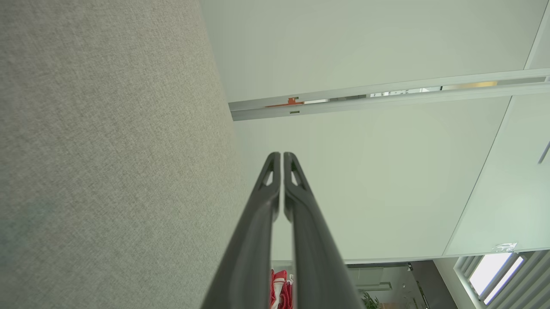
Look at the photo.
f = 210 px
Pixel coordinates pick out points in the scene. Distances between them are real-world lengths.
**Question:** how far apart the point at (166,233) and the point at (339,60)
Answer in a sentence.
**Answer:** As the crow flies, the point at (166,233) to the point at (339,60) is 65.0 cm.

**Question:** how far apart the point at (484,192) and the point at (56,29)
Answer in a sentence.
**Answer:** As the crow flies, the point at (484,192) to the point at (56,29) is 129.4 cm.

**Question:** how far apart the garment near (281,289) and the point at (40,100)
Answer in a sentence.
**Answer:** As the crow flies, the garment near (281,289) to the point at (40,100) is 71.7 cm.

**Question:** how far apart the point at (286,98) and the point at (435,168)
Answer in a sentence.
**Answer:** As the crow flies, the point at (286,98) to the point at (435,168) is 65.1 cm.

